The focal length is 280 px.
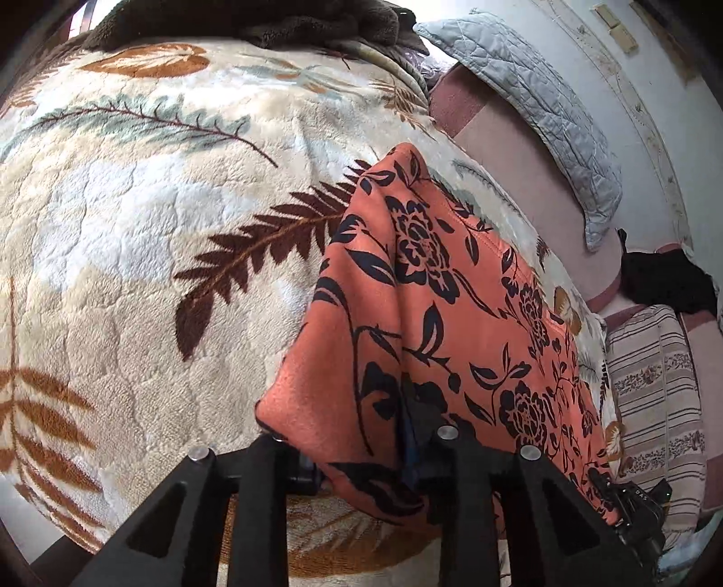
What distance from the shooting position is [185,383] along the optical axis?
0.298 feet

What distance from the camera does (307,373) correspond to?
0.277 feet

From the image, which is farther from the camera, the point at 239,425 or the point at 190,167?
the point at 190,167

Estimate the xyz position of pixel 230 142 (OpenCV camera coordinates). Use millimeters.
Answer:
(-83, -108, 139)

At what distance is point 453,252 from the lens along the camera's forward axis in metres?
0.202

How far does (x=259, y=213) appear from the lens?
0.452ft

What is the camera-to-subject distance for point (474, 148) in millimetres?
478

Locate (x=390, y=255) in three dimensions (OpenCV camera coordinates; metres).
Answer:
(0.016, -0.029, 0.144)

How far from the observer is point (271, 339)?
0.119m

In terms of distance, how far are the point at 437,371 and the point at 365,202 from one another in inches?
4.11

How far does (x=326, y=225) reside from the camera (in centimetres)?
16.4

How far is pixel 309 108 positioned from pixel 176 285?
177 mm

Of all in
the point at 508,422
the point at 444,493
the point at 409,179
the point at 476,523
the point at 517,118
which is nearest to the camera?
the point at 476,523

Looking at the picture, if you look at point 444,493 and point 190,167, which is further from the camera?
point 190,167

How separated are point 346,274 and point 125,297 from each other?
3.88 inches

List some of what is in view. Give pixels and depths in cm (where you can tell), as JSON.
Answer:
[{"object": "striped cushion", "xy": [656, 396]}, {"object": "grey quilted pillow", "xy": [542, 122], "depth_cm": 34.8}, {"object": "cream leaf-patterned blanket", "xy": [134, 216], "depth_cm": 9.5}, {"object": "orange garment", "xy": [433, 289], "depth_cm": 16.3}, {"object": "dark brown throw", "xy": [270, 18]}]

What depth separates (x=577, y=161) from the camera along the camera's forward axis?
369mm

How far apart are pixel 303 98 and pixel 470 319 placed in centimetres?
21.7
